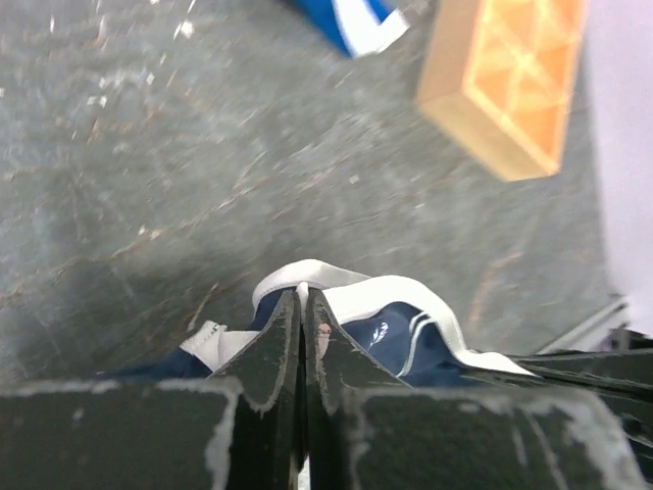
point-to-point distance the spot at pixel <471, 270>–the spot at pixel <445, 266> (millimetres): 42
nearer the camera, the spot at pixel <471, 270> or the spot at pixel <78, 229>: spot at pixel <78, 229>
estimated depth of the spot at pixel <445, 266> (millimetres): 420
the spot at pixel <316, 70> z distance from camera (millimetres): 331
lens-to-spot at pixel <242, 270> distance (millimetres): 290
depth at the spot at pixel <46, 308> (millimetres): 221
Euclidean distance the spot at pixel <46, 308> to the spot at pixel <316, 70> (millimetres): 240
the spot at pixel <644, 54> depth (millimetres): 591
